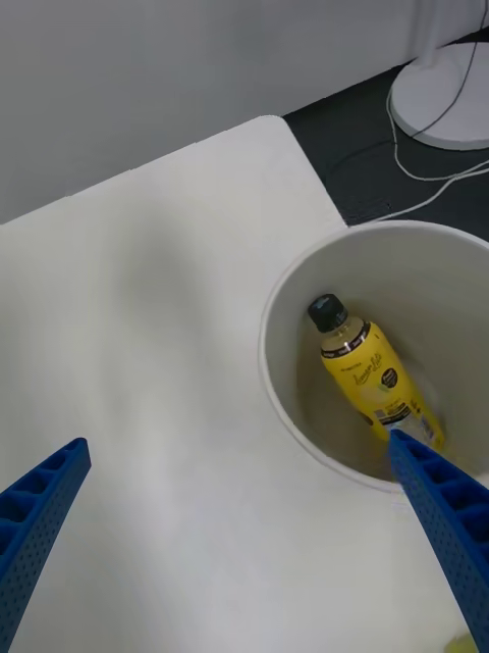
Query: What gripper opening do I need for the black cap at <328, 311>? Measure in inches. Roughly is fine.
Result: 1
